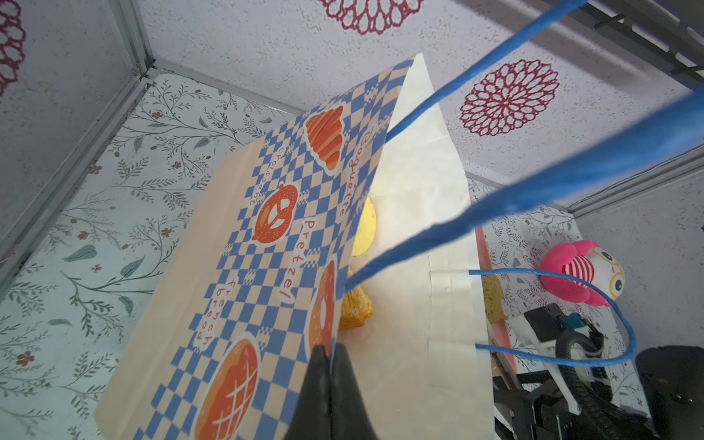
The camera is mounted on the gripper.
(1) Give me the range from the camera to the spot at (524, 326). Measure in cm. Reply in plain English.
Solution: Roughly 28.6 cm from the viewpoint.
(2) Give me the range from the camera to the spot at (311, 50). Measure in cm. Reply in plain English.
Solution: Roughly 47.6 cm from the viewpoint.
(3) Give me the range from the camera to the spot at (148, 237). Measure in cm. Reply in plain English.
Solution: Roughly 35.8 cm from the viewpoint.
(4) Give me the range from the camera to the spot at (63, 247). Measure in cm. Reply in plain English.
Solution: Roughly 32.2 cm from the viewpoint.
(5) Give me the range from the camera to the spot at (403, 319). Measure in cm. Reply in plain English.
Solution: Roughly 28.4 cm from the viewpoint.
